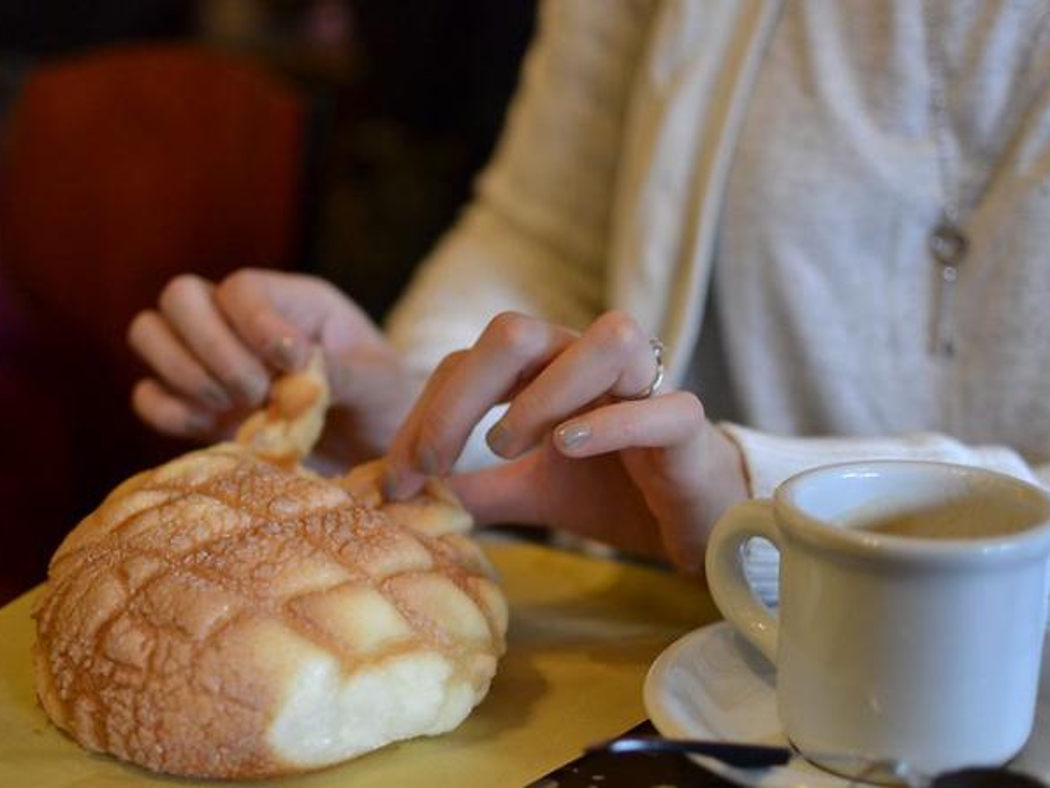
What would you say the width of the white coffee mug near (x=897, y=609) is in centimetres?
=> 9.1 centimeters
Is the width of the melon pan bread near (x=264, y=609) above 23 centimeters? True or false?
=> false
